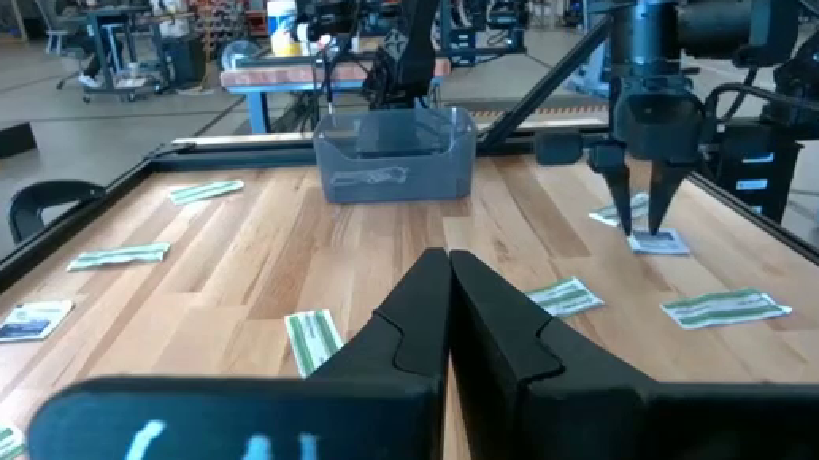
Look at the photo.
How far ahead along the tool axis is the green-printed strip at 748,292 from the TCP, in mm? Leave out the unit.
268

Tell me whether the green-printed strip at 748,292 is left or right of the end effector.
right

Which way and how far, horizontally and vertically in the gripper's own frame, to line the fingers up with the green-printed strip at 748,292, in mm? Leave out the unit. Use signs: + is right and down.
[268, 166]

